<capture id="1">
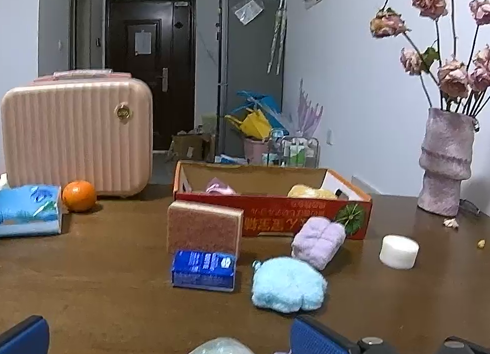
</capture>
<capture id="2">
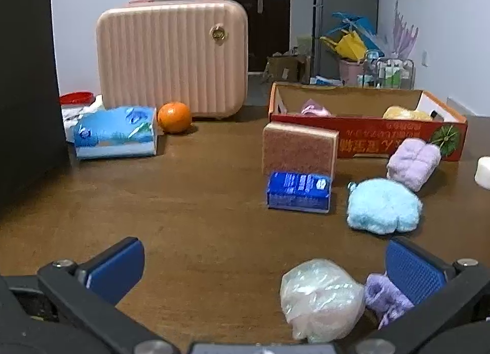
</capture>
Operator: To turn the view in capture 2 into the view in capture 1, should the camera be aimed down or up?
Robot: Up
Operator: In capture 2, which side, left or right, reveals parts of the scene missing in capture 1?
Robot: Left
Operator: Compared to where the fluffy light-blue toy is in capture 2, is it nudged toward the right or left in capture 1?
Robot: Left
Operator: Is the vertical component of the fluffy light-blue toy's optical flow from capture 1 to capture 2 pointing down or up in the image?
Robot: Up
